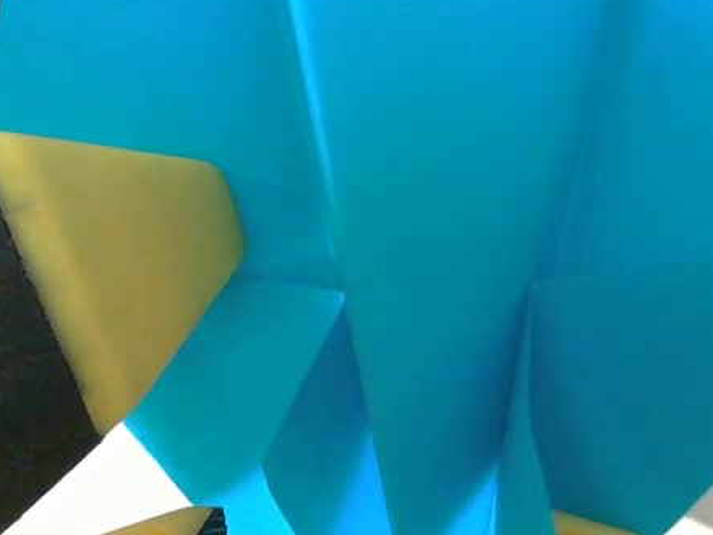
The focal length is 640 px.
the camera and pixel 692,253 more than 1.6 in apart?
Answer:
yes
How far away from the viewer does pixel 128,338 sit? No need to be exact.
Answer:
Pixel 128,338 sits about 8 cm away.
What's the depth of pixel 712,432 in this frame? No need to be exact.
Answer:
Roughly 9 cm from the viewpoint.
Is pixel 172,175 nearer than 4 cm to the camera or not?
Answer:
no
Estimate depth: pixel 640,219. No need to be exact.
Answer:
Approximately 9 cm.
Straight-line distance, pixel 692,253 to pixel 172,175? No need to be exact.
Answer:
Estimated: 7 cm.
